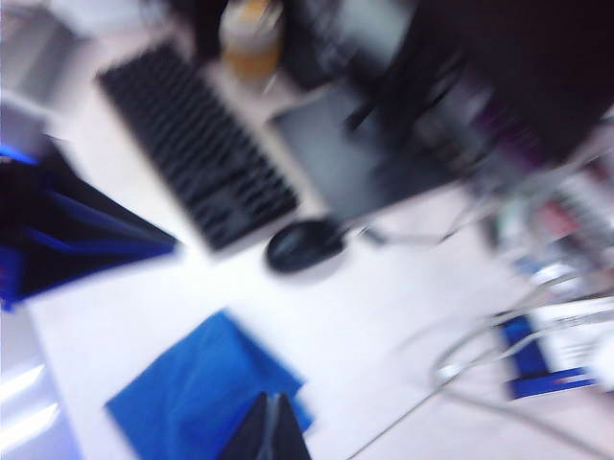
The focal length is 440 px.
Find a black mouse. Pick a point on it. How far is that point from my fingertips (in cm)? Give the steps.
Where the fingertips would meet: pixel (271, 398), depth ≈ 9.6 cm
Black mouse: pixel (304, 245), depth ≈ 54.0 cm
Forward = object depth - fingertip depth = 54.0 - 9.6 = 44.4 cm
Right of the fingertips ≈ -0.1 cm
Down from the fingertips ≈ -1.6 cm
Total distance = sqrt(forward^2 + right^2 + down^2) = sqrt(44.4^2 + (-0.1)^2 + (-1.6)^2) = 44.4 cm
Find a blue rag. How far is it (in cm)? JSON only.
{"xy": [196, 393], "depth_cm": 40.4}
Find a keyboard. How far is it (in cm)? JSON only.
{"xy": [196, 145], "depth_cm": 60.2}
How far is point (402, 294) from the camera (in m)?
0.555
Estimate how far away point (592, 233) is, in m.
0.576
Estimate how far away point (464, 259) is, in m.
0.592
